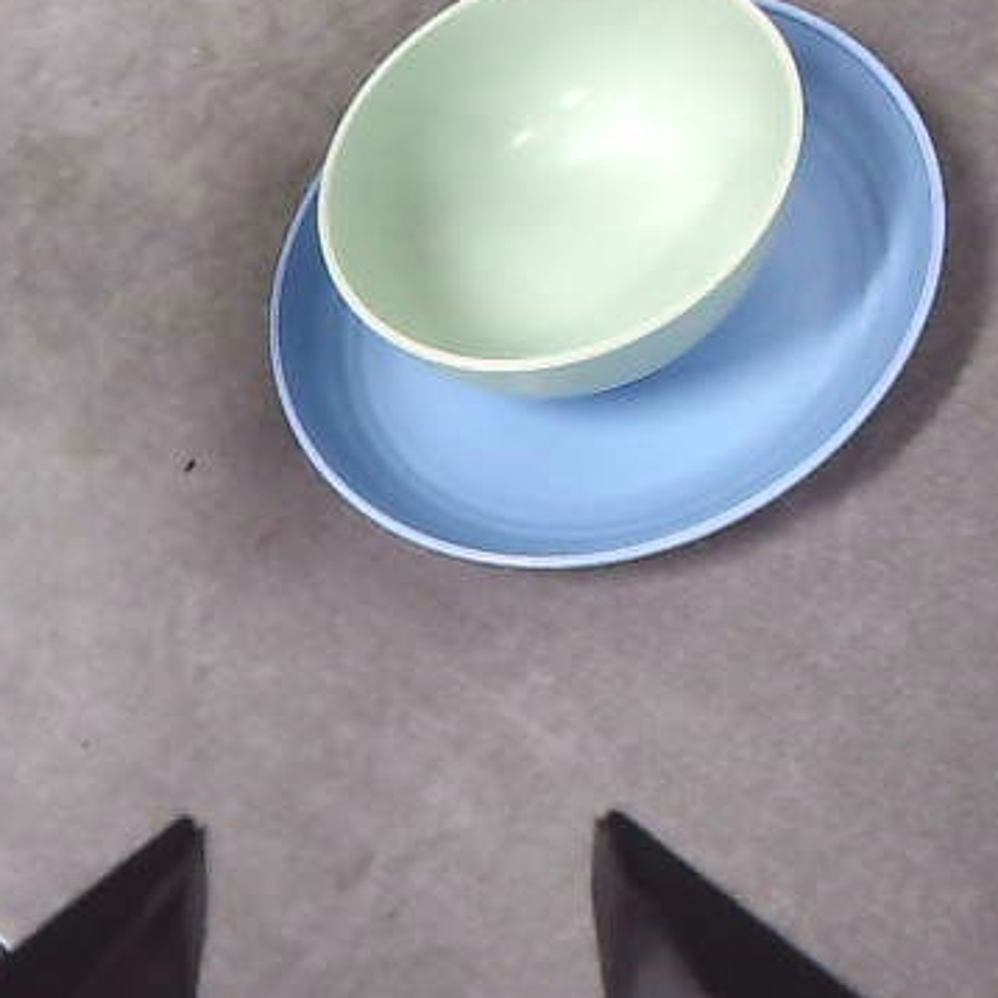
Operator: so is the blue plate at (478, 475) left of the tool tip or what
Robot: no
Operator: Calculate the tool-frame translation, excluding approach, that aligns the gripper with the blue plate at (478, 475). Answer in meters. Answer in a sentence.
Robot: To line the gripper up with the blue plate at (478, 475) in its own frame, it should move 0.026 m to the right and 0.044 m down.
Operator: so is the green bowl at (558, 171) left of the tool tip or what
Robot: no
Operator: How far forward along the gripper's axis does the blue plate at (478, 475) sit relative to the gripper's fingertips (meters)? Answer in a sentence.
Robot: The approach-axis offset between the TCP and the blue plate at (478, 475) is 0.264 m.
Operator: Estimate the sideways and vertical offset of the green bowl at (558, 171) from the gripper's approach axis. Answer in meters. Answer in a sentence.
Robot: The alignment correction needed for the green bowl at (558, 171) in the end effector's frame is 0.053 m to the right and 0.041 m up.
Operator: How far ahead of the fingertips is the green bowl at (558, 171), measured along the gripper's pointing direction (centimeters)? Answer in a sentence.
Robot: Ignoring sideways offset, the green bowl at (558, 171) is ahead of the fingertips along the gripper's axis by 32.0 cm.
